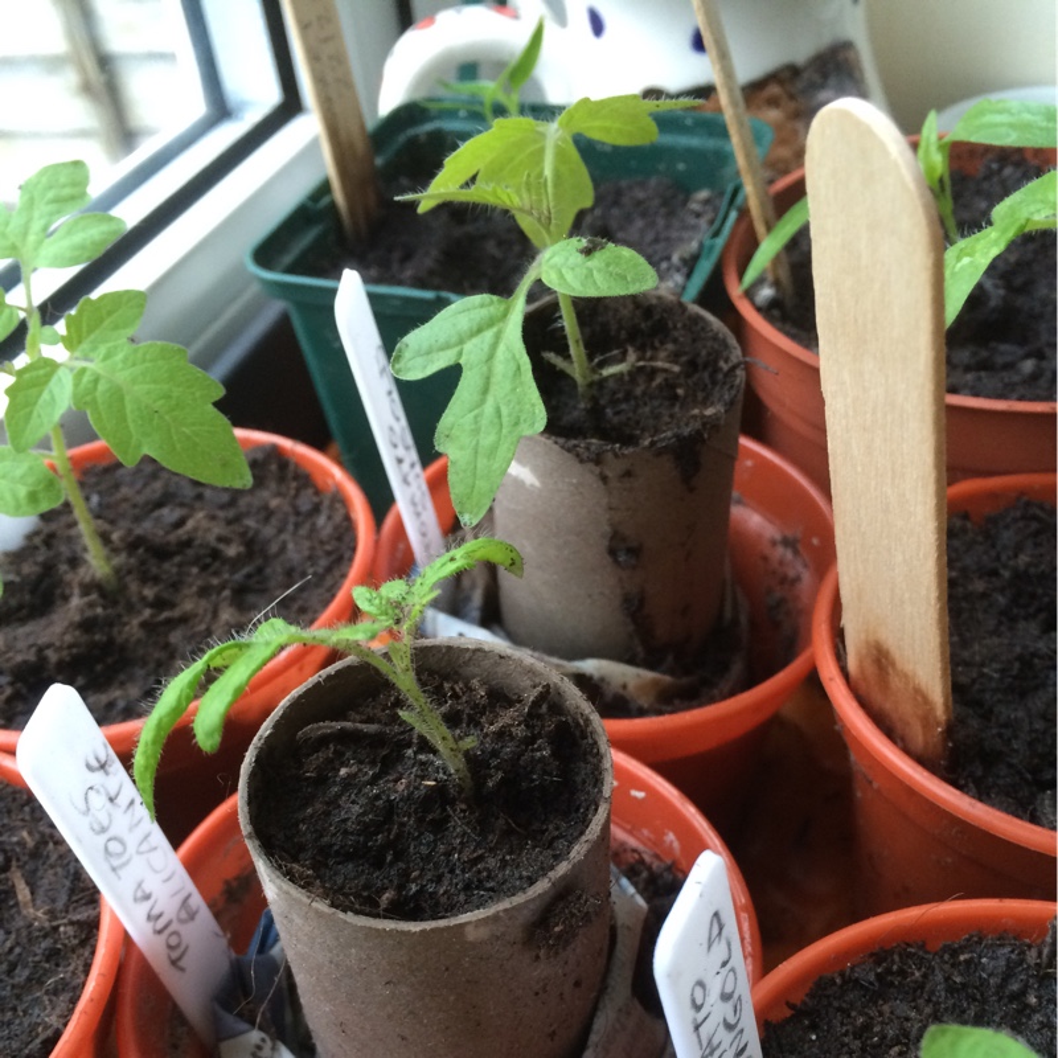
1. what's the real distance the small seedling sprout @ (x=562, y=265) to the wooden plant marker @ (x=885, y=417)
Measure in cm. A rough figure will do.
The distance separating the small seedling sprout @ (x=562, y=265) and the wooden plant marker @ (x=885, y=417) is roughly 5cm.
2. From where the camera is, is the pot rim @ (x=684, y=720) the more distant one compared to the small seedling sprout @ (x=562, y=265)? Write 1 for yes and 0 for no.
1
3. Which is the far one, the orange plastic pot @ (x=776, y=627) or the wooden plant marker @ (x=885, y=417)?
Out of the orange plastic pot @ (x=776, y=627) and the wooden plant marker @ (x=885, y=417), the one further from the camera is the orange plastic pot.
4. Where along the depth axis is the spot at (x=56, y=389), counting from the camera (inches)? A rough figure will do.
The spot at (x=56, y=389) appears at a camera distance of 10in.
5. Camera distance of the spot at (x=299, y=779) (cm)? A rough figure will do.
From where the picture was taken, the spot at (x=299, y=779) is about 23cm away.
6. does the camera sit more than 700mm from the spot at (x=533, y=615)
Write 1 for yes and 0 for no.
0
